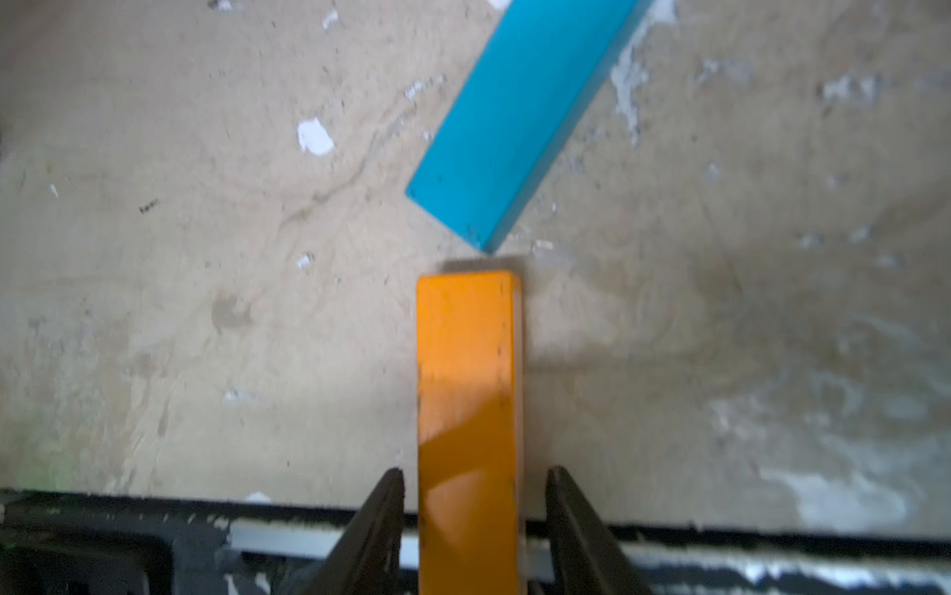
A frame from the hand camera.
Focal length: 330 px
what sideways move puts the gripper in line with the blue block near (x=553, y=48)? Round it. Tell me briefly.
Close to 0.02 m to the right.

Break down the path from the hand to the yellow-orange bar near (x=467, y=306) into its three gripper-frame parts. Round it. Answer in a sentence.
Travel 0.00 m to the left, 0.05 m up and 0.02 m forward.

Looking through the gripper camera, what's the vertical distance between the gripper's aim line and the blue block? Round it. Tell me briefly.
Around 0.10 m up, I think.

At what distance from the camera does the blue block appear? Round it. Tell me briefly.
Maybe 0.08 m.

